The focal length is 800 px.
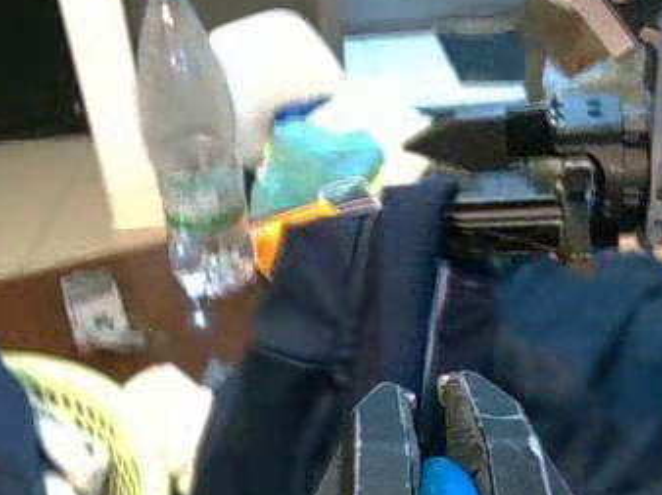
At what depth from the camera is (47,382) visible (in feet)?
1.582

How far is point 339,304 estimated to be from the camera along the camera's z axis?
340 millimetres

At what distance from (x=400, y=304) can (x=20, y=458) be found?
240 mm

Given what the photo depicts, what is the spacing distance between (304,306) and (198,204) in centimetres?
31.2

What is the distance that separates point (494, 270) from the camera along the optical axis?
0.379m

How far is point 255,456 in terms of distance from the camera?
14.08 inches

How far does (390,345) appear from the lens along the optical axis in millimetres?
315

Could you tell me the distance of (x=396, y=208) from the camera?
1.078 ft

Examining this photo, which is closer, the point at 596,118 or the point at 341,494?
the point at 341,494

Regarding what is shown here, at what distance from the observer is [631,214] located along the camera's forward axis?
335 millimetres

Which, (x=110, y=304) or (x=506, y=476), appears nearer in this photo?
(x=506, y=476)

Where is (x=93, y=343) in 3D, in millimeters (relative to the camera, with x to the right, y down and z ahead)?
(-196, 80, 665)

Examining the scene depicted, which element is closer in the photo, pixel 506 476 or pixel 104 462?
pixel 506 476

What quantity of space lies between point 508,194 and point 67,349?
1.476 feet

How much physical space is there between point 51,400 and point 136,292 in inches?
9.65

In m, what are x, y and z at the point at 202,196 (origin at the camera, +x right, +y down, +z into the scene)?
(-0.101, -0.040, 0.641)

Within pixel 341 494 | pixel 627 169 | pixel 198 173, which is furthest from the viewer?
pixel 198 173

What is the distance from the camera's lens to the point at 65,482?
1.438ft

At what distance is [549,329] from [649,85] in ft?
0.418

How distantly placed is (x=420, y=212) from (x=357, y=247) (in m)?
0.032

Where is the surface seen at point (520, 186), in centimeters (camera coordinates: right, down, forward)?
(8.2, -2.6, 34.3)

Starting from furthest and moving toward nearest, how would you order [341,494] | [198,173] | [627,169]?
[198,173], [627,169], [341,494]

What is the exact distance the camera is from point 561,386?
352 millimetres
